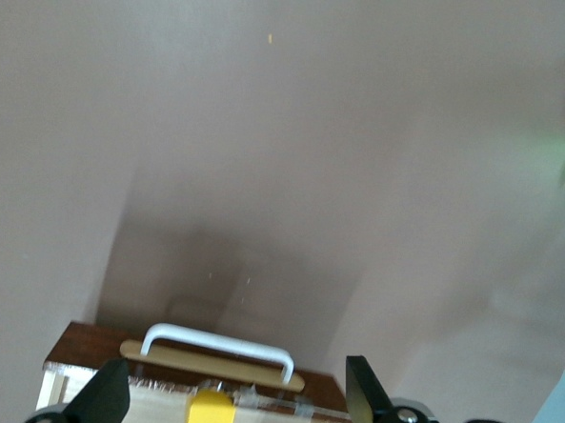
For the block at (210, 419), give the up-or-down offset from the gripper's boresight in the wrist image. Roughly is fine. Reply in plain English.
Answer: For the arm to point straight at the block at (210, 419), its up/down shift in the gripper's own frame is 163 millimetres down.
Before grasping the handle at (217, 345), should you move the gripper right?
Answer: No.
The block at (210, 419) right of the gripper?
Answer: No.
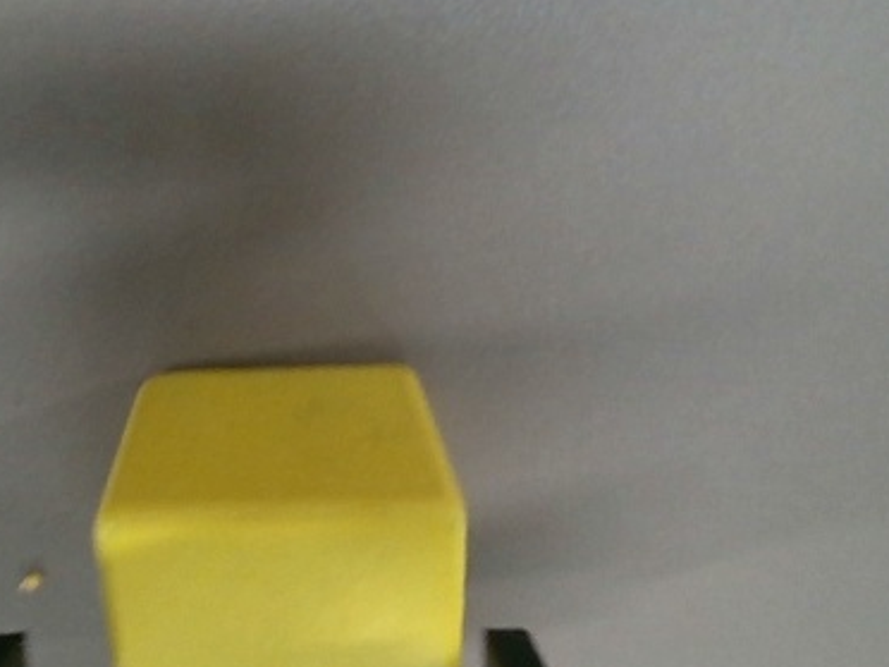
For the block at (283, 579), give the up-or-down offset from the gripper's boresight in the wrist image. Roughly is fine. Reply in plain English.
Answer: For the arm to point straight at the block at (283, 579), its up/down shift in the gripper's own frame is 28 millimetres up.
